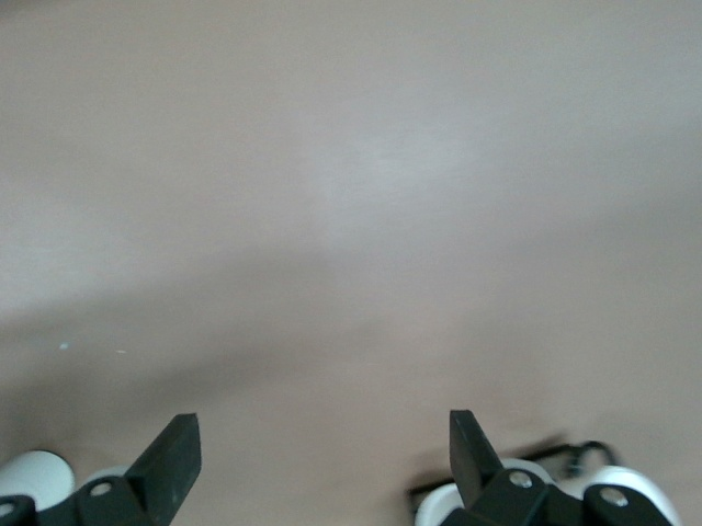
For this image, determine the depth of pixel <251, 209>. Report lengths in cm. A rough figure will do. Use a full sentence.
From the lens, pixel <251, 209> is about 48 centimeters away.
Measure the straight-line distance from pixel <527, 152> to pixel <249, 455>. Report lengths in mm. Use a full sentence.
Pixel <527, 152> and pixel <249, 455> are 495 millimeters apart.
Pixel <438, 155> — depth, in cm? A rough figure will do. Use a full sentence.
Pixel <438, 155> lies at roughly 49 centimeters from the camera.
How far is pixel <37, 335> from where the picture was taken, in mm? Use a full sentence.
The distance between the lens and pixel <37, 335> is 479 millimeters.
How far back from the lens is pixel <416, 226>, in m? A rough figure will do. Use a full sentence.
From the viewpoint of this photo, pixel <416, 226> is 0.50 meters away.
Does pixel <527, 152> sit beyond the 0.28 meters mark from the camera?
yes
